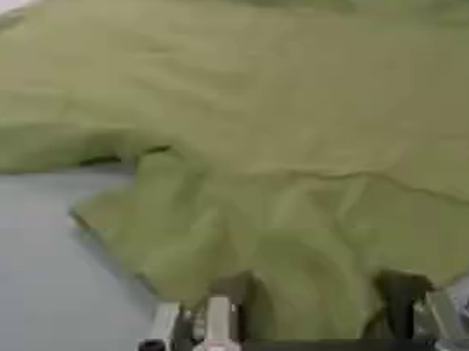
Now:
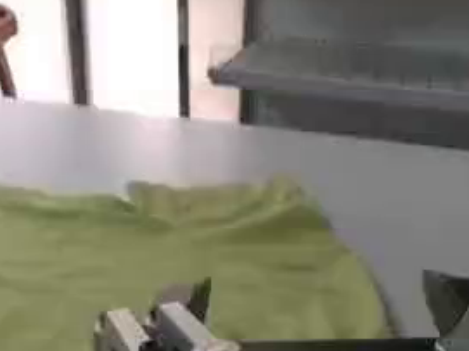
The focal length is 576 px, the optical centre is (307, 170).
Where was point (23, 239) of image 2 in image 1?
[139, 71]
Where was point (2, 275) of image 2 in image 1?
[126, 96]
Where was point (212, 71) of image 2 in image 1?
out of view
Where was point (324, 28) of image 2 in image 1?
out of view
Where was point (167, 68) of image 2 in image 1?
out of view
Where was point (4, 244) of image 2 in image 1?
[122, 75]
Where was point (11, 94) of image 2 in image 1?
out of view
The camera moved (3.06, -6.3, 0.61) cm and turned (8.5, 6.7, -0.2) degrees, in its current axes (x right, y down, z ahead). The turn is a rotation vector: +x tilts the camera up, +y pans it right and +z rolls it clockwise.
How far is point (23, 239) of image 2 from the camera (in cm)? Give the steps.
Same point in image 1: (139, 71)
Lens distortion: small
With the camera's turn undone = (139, 71) rotated by (-8.5, -6.7, 0.2) degrees = (66, 154)
Parallax in y = 154 - 239 = -85 px
Pixels from centre = 154 - 170 = -16 px
Depth = (focal length * move down - pixels from centre * move ahead) / parallax = (576 * (-6.3) - (-16) * 0.61) / (-85) = (-3628.8 - (-9.76)) / (-85) = -3619.04 / (-85) = 42.6 cm
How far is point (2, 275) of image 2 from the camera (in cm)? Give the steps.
Same point in image 1: (126, 96)
Lens distortion: small
With the camera's turn undone = (126, 96) rotated by (-8.5, -6.7, 0.2) degrees = (51, 180)
Parallax in y = 180 - 275 = -95 px
Pixels from centre = 180 - 170 = 10 px
Depth = (focal length * move down - pixels from centre * move ahead) / parallax = (576 * (-6.3) - 10 * 0.61) / (-95) = (-3628.8 - 6.1) / (-95) = -3634.9 / (-95) = 38.3 cm
